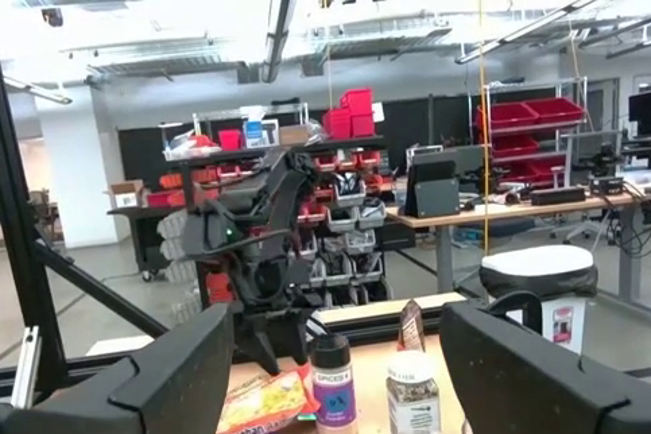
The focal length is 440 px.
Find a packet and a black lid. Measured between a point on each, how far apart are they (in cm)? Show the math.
Packet: at (266, 403), depth: about 50.3 cm
Black lid: at (332, 349), depth: about 46.8 cm
Difference in the image plane: about 10.2 cm
Depth difference = 50.3 - 46.8 = 3.5 cm
Straight-line distance = sqrt(difference in the image plane^2 + depth difference^2) = sqrt(10.2^2 + 3.5^2) = 10.8 cm
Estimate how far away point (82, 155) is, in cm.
507.1
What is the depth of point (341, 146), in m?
2.246
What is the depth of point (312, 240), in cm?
238.2
